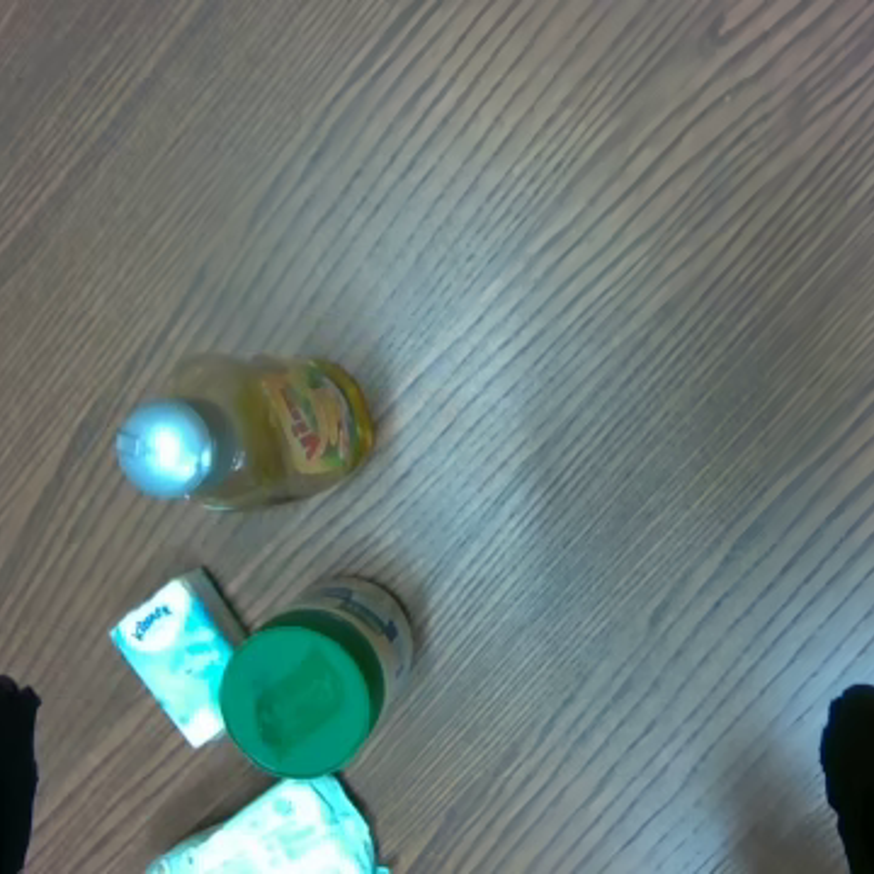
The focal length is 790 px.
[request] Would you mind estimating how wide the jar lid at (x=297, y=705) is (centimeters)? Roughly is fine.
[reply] 6 cm.
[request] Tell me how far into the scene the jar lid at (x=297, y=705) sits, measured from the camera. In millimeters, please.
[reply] 324 mm.
